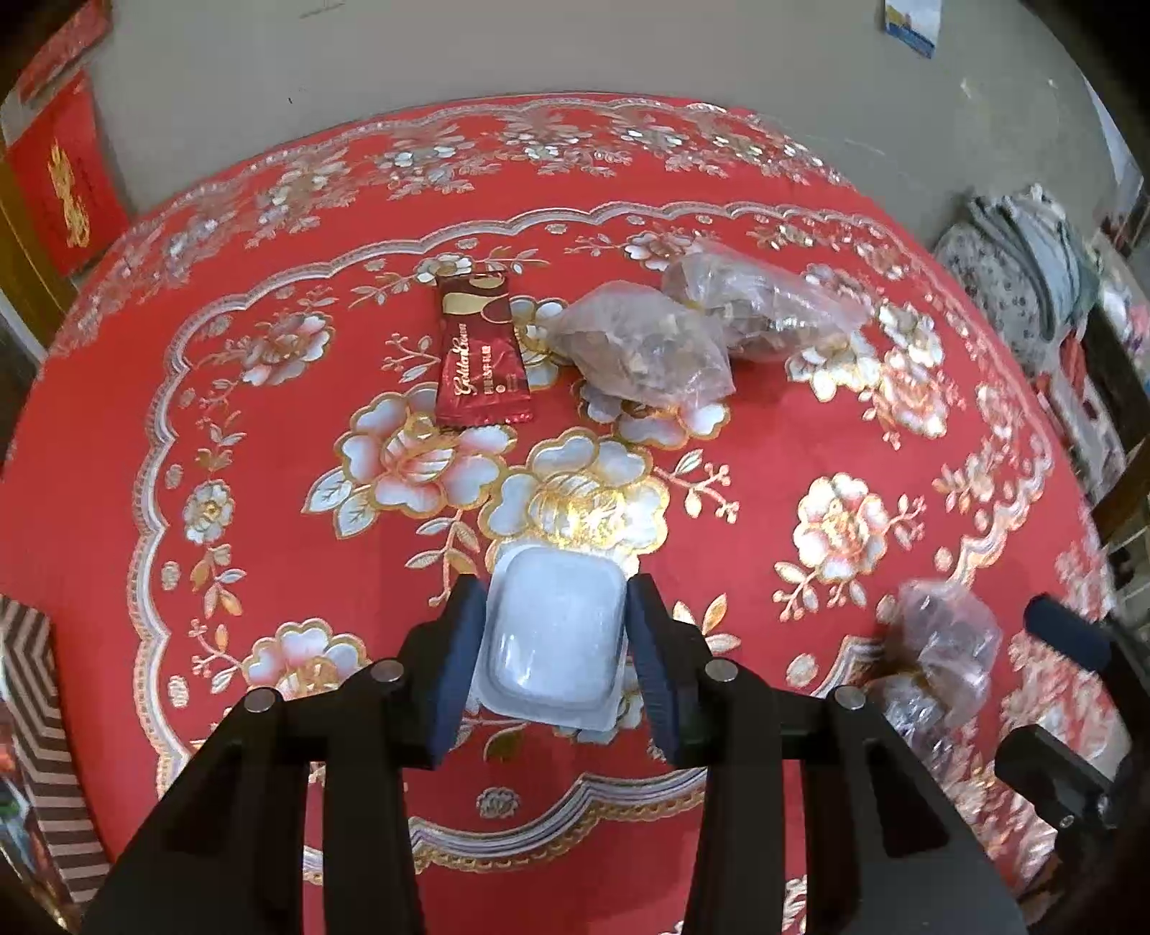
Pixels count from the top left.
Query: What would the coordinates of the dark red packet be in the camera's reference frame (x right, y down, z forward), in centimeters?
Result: (-2.8, -4.5, 16.3)
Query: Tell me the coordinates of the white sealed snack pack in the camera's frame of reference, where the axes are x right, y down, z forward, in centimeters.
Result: (-0.1, 4.5, 11.1)
